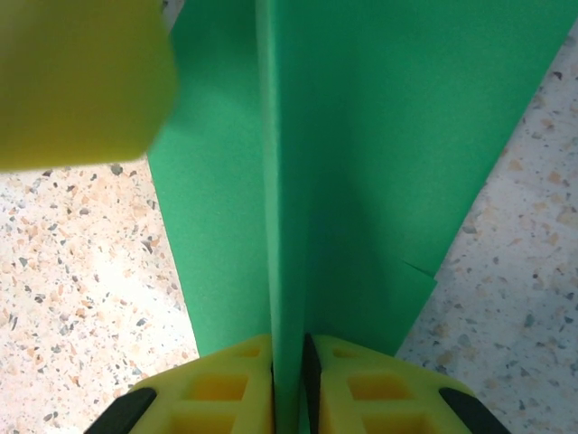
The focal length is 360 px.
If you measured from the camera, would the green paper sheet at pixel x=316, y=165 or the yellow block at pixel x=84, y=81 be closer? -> yellow block
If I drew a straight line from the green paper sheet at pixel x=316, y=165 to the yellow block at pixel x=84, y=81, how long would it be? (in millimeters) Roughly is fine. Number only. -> 61
